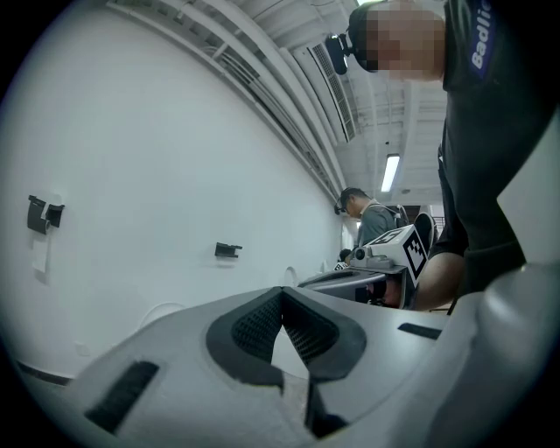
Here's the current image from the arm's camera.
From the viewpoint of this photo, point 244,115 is 1053 millimetres away.
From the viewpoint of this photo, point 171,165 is 613 millimetres away.
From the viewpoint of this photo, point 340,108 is 1089 millimetres away.
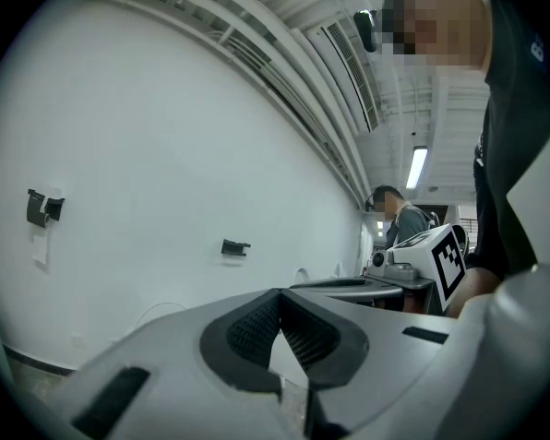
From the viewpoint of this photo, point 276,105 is 1205 millimetres away.
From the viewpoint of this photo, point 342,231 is 2707 millimetres away.
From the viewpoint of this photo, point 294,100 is 1182 millimetres away.
